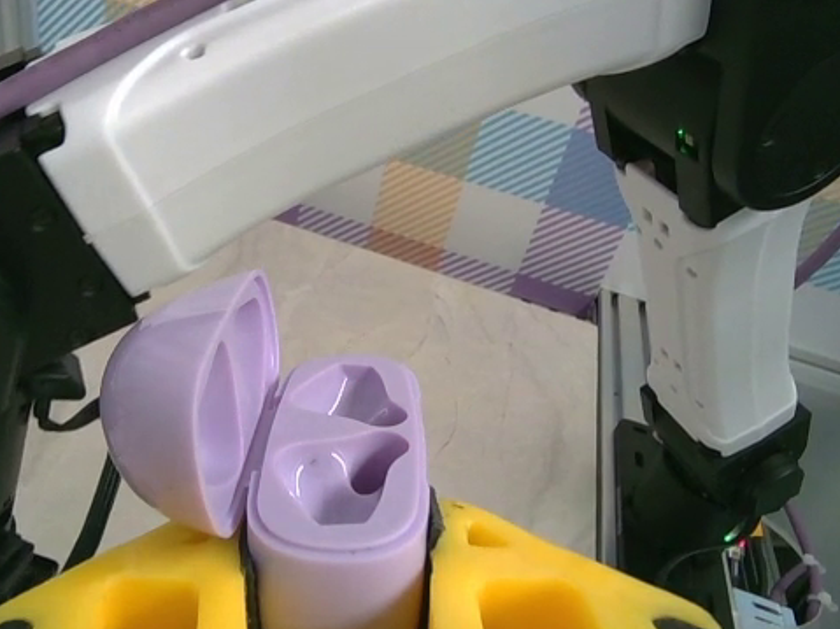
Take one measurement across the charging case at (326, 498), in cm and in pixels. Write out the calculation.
Actual span: about 4.3 cm
Endpoints: (167, 305), (418, 609)
Span in pixels = sqrt((418 - 167)^2 + (609 - 305)^2) = 394 px
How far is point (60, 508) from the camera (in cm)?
42.4
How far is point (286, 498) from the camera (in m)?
0.07
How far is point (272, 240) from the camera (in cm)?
71.5
